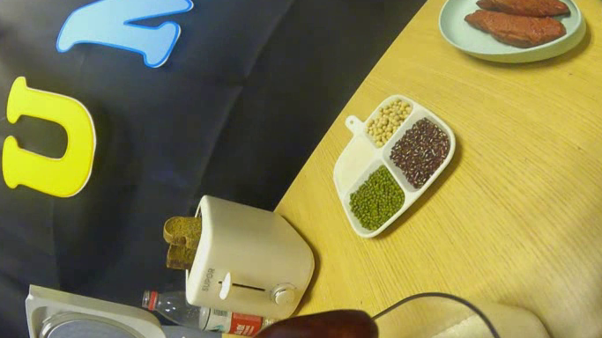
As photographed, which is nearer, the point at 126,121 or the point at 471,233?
the point at 471,233

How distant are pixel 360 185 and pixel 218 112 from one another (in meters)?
0.338

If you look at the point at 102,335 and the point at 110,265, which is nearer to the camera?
the point at 102,335

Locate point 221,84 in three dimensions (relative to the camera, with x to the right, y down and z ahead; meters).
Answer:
(-0.145, -0.188, 0.508)

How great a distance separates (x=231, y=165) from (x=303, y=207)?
207mm

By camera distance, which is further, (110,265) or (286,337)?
(110,265)

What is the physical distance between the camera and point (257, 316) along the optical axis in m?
0.357

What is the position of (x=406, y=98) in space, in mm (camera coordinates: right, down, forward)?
(123, -100, 312)

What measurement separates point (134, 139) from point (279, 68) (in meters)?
0.332

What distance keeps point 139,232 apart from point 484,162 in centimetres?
71.1

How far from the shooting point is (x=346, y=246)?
12.95 inches

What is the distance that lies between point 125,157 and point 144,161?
4.6cm

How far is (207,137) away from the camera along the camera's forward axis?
0.553 meters

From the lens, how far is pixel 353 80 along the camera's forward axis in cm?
53.5

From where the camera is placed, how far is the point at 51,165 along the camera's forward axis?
1.545 feet

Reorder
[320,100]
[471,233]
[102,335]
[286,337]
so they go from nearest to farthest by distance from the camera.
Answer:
[286,337] < [471,233] < [102,335] < [320,100]

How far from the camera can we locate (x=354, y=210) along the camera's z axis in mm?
322

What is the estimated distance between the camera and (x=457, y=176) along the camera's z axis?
0.232m

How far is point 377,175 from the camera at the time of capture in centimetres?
31.2

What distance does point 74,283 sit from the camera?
23.11 inches

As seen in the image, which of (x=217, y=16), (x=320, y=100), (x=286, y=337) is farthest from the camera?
(x=320, y=100)

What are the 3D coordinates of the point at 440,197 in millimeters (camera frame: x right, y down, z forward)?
(128, 24, 239)

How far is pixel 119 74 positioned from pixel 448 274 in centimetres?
62.8
